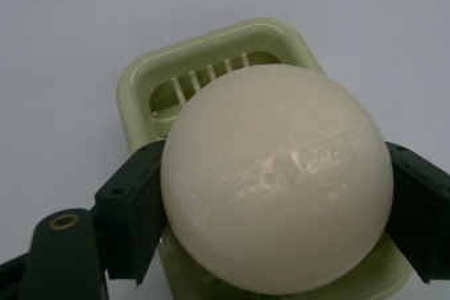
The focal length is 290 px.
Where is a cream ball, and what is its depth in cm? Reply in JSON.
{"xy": [276, 169], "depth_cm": 6.4}
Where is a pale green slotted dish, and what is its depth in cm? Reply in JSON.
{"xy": [165, 75], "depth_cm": 12.9}
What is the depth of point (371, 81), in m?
0.156
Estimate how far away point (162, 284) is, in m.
0.122
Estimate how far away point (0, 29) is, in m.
0.169
